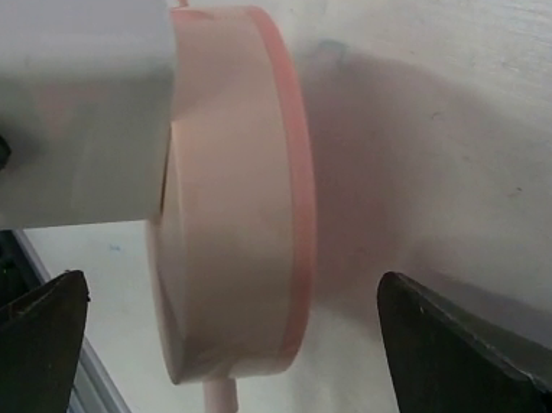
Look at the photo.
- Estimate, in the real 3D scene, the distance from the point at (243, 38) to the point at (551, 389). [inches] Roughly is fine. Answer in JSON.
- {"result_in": 4}
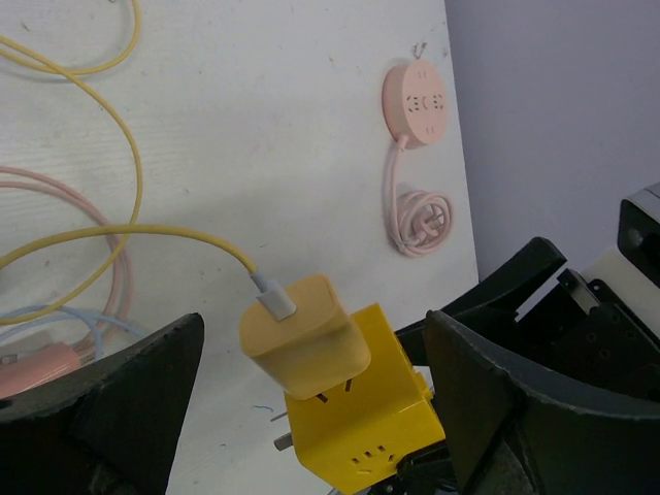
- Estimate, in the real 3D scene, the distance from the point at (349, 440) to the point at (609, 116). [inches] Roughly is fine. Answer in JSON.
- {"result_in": 23}
